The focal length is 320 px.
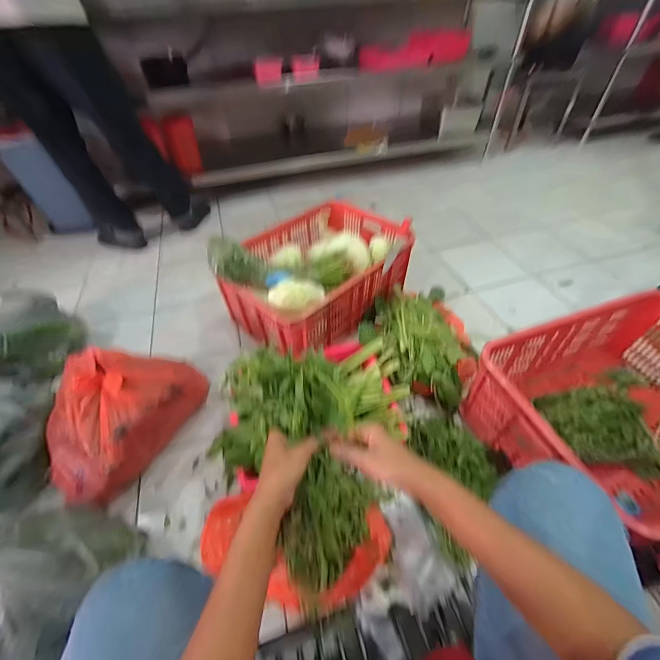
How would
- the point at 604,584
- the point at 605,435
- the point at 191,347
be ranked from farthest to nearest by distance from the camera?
the point at 191,347, the point at 605,435, the point at 604,584

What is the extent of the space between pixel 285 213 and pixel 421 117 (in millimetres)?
1284

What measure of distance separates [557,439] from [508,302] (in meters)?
0.851

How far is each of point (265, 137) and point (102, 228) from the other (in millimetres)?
1135

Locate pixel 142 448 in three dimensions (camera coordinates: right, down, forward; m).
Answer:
(-0.445, 0.282, 0.764)

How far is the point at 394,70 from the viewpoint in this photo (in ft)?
6.826

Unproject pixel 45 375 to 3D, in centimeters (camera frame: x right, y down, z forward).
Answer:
(-85.9, 13.8, 97.7)

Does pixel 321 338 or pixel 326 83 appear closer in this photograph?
pixel 321 338

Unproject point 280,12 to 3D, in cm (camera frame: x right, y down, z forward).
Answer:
(-25.9, -167.0, 169.8)

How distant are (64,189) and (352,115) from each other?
1.846 m

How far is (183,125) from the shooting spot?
1.623m

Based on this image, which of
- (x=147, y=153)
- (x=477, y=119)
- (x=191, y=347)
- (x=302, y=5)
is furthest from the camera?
(x=477, y=119)

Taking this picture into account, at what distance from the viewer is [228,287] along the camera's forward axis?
43.67 inches

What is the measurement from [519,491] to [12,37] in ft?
5.700

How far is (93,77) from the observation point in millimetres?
1148

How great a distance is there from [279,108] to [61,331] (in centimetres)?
188.4

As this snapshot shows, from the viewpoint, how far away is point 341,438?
0.397 m

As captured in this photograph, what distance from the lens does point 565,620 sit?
288 mm

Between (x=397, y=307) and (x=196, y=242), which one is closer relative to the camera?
(x=397, y=307)

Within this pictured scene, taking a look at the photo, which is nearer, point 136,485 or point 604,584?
point 604,584

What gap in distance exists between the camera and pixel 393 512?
0.715 meters

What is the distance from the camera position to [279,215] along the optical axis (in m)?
1.939

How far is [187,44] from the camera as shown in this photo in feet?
5.417
